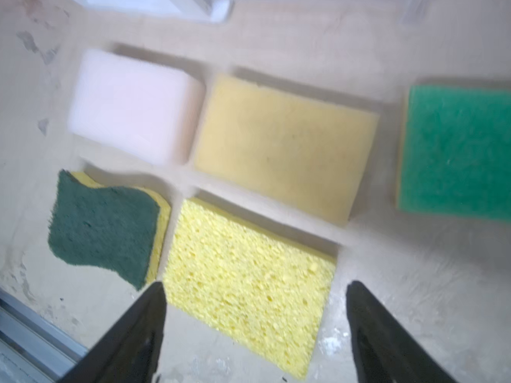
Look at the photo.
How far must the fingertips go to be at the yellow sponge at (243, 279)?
0.103 meters
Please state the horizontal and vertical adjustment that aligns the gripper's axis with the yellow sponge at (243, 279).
0.010 meters left and 0.075 meters down
